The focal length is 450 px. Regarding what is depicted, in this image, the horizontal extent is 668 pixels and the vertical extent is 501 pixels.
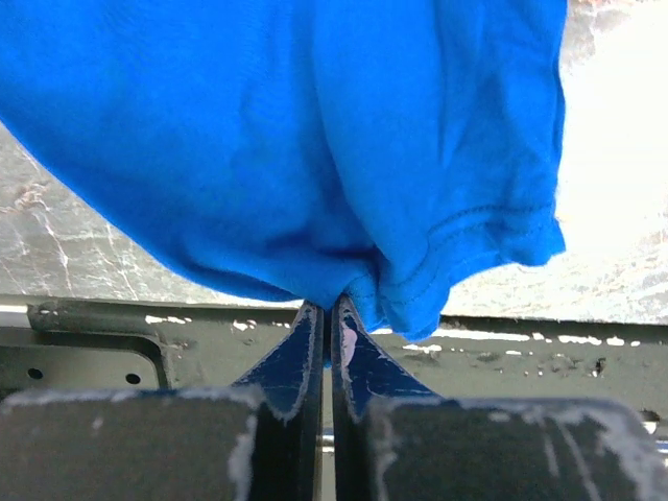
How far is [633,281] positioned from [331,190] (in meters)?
0.122

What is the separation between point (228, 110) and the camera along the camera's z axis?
0.457 feet

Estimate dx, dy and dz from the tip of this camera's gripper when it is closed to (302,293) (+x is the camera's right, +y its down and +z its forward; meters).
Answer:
(-0.009, -0.004, 0.005)

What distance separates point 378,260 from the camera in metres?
0.156

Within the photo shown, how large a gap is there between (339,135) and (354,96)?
0.012 meters

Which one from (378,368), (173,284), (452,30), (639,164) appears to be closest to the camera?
(378,368)

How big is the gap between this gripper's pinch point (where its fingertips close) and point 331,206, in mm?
34

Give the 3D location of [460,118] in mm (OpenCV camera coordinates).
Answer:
(39, -41, 139)

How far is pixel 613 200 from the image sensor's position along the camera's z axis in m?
0.156

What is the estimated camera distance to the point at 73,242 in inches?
6.51

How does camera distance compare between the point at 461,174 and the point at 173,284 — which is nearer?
the point at 461,174

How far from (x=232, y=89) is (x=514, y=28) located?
0.083m

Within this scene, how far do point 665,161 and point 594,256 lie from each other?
0.128 feet

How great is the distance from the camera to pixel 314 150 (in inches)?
5.71

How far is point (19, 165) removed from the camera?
0.496 ft

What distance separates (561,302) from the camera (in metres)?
0.177

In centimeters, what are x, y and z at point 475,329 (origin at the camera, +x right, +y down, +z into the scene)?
(5.8, 3.2, 18.4)

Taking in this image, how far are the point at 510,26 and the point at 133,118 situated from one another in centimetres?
11.5

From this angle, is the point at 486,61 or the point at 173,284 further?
the point at 173,284

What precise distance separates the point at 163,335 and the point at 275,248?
0.068 m

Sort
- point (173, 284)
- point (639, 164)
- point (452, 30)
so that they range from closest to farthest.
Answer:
1. point (452, 30)
2. point (639, 164)
3. point (173, 284)

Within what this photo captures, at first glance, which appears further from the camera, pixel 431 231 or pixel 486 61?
pixel 431 231

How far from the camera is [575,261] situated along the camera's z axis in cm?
16.8

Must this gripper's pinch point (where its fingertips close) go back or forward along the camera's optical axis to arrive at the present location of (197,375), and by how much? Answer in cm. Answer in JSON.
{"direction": "forward", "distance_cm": 4.6}

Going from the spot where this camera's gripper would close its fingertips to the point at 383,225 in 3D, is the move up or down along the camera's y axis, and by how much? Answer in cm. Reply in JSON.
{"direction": "up", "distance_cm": 2.7}

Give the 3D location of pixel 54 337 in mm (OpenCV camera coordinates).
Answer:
(-115, 36, 184)

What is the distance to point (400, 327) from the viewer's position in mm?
165
